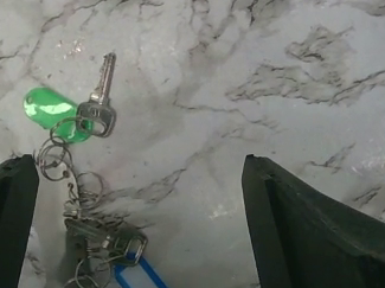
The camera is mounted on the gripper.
Could you estimate how far the green key at (x=51, y=110) is from the fingertips of the gripper in metres? A rough figure will do.

It's 0.16 metres.

